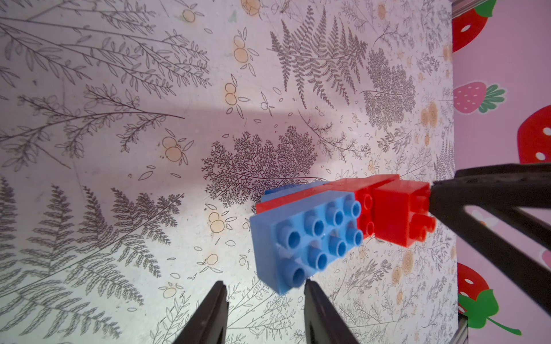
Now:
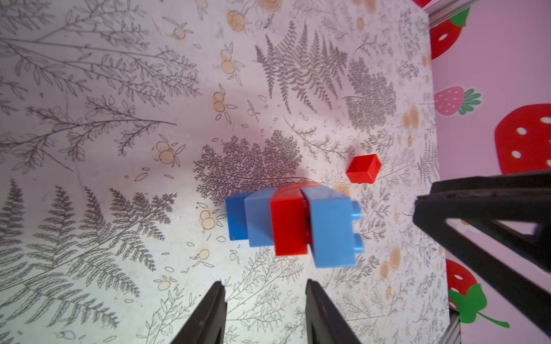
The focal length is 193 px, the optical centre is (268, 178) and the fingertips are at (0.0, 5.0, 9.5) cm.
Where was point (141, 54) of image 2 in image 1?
[147, 38]
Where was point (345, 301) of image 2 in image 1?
[355, 307]
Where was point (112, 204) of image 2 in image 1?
[114, 205]
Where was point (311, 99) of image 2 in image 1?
[328, 92]
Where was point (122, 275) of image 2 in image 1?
[125, 282]
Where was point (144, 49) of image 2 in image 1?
[150, 33]
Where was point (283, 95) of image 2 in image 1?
[299, 88]
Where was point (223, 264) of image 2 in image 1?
[233, 270]
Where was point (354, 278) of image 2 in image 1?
[366, 283]
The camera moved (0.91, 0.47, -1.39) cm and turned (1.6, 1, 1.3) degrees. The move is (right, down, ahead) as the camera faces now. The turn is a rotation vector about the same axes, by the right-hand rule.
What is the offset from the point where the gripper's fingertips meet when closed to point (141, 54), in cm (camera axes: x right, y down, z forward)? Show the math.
Same point in image 1: (147, 38)
Lens distortion: small
Without the rotation = (147, 38) rotated by (-1.6, -1, -1.3) degrees = (142, 47)
Shift in y = 47 - 54 = -7 px, too small to triangulate
Depth ≈ 14.0 cm
Right of the camera ≈ -9.2 cm
Down from the camera ≈ -8.5 cm
From the fingertips = (right, down, depth) - fingertips = (-9.2, -8.5, 14.0) - (0.0, 5.0, 9.5) = (-9.2, -13.5, 4.5) cm
Would closing now pinch that exact spot? no
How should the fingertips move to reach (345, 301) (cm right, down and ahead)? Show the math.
Same point in image 1: (355, 307)
Lens distortion: small
Without the rotation = (355, 307) rotated by (-1.6, -1, -1.3) degrees = (356, 312)
Shift in x = 356 - 345 = 11 px
Pixels from centre = 356 - 268 = 88 px
Depth = (focal length × move right - pixels from centre × move ahead) / shift = (193 × 0.91 - 88 × (-1.39)) / 11 = (175.63 - (-122.32)) / 11 = 297.95 / 11 = 27.1 cm
Right of the camera ≈ 10.9 cm
Down from the camera ≈ 16.2 cm
From the fingertips = (right, down, depth) - fingertips = (10.9, 16.2, 27.1) - (0.0, 5.0, 9.5) = (10.9, 11.2, 17.6) cm
Would closing now pinch that exact spot? no
